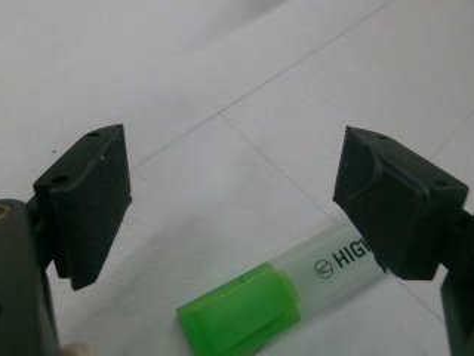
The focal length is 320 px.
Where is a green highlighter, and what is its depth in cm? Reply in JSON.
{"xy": [231, 319], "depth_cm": 11.6}
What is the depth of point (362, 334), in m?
0.128
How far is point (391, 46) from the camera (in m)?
0.211
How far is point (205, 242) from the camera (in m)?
0.143
